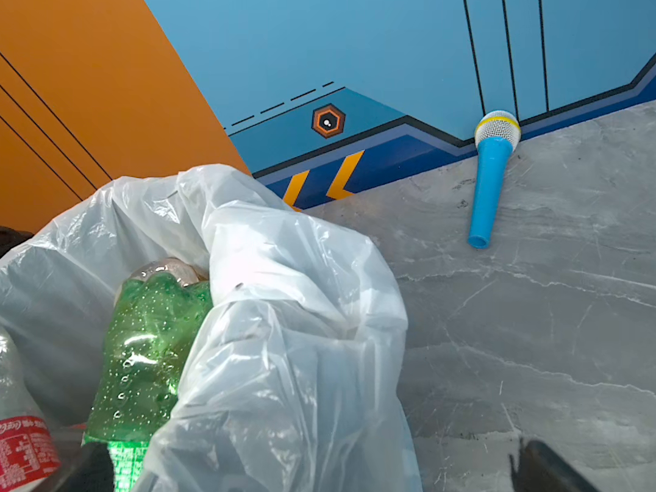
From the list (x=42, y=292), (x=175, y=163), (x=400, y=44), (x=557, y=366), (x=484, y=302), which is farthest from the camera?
(x=175, y=163)

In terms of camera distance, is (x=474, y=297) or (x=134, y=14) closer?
(x=474, y=297)

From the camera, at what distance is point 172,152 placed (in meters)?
0.568

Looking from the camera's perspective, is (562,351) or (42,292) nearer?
(42,292)

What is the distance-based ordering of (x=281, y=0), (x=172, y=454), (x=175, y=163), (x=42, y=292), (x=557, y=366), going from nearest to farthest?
(x=172, y=454)
(x=42, y=292)
(x=557, y=366)
(x=281, y=0)
(x=175, y=163)

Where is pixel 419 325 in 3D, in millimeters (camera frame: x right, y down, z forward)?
(91, 74, 421)

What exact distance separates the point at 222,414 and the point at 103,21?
1.622 feet

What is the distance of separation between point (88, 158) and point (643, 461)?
2.230 feet

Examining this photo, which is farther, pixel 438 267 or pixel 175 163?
pixel 175 163

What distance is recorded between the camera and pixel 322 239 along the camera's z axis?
0.159 meters

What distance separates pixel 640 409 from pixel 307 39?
0.444 meters

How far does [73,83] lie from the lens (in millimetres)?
501

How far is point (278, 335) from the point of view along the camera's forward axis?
0.417 ft

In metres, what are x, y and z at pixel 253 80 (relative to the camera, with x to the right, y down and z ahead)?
(-0.094, -0.193, 0.498)

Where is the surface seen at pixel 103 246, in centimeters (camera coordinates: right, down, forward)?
(-14.8, 0.0, 26.5)

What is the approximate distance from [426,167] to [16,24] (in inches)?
21.05

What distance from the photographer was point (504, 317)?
1.283ft

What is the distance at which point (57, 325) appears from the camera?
0.909 ft

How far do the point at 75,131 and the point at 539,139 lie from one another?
24.11 inches

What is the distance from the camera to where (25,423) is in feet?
0.634

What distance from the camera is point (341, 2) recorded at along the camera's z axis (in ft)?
1.436

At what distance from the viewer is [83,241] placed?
26.2 centimetres

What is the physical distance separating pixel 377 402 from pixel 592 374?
0.937ft
